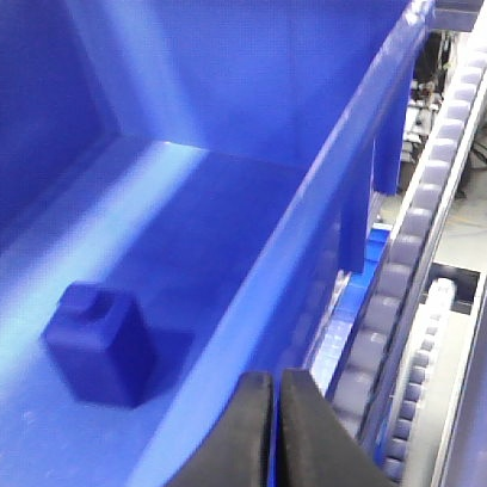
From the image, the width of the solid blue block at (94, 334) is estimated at 7.2 centimeters.
